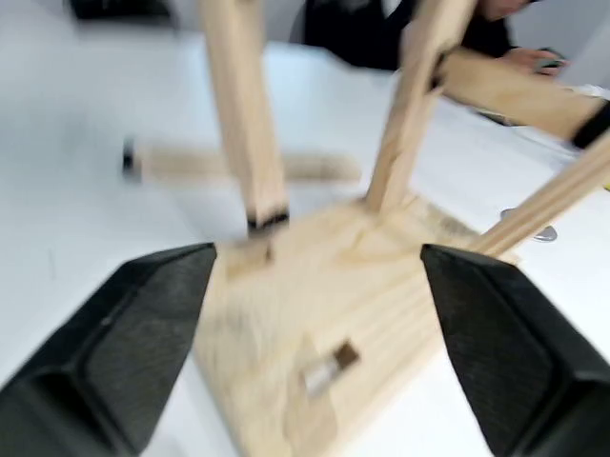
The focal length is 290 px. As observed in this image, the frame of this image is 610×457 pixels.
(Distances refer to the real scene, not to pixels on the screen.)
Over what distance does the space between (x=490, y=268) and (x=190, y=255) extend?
81mm

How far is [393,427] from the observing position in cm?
15.8

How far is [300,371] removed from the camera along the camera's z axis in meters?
0.17

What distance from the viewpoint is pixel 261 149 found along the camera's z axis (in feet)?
0.58

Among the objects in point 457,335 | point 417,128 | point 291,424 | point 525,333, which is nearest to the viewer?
point 525,333

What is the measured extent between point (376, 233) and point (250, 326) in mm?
141

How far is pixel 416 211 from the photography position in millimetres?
302

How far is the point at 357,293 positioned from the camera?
209mm

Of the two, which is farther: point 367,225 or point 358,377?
point 367,225

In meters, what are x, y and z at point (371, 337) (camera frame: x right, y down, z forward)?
(0.041, 0.061, 0.187)

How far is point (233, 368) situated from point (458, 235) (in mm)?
237

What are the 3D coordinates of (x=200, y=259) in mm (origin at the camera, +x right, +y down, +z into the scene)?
(-34, 5, 91)

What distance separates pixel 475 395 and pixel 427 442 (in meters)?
0.11

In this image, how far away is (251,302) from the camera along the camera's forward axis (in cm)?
19.4

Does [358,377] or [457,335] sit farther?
[358,377]

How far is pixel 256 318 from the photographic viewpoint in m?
0.19

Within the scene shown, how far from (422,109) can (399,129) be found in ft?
0.07

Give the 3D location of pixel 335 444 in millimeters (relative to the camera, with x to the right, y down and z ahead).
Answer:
(13, 102, 147)

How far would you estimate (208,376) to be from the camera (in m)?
0.16

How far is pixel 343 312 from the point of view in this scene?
0.646ft

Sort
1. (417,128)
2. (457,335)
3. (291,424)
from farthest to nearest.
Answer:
(417,128), (291,424), (457,335)

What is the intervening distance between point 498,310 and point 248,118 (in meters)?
0.15

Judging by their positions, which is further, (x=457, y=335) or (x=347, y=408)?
(x=347, y=408)
